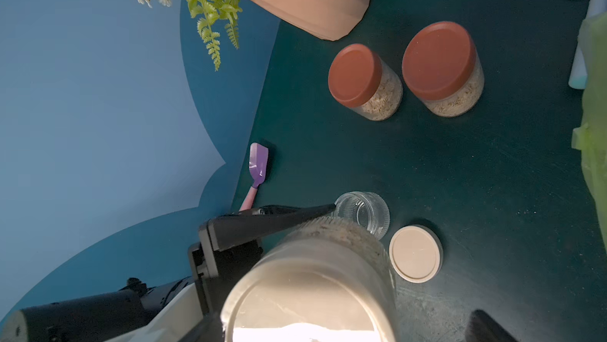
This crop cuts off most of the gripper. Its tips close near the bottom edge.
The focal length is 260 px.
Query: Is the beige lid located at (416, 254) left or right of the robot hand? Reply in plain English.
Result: My answer: right.
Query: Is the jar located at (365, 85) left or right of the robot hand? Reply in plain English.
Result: My answer: right.
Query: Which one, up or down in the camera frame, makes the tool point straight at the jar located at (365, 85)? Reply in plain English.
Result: Up from the camera's view.
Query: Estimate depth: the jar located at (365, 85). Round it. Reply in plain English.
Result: About 36 centimeters.
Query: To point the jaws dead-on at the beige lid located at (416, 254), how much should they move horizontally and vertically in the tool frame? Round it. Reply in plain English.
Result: It's 12 centimeters right and 18 centimeters down.
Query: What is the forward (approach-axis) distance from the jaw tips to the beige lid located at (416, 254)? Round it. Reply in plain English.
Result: Estimated 24 centimeters.
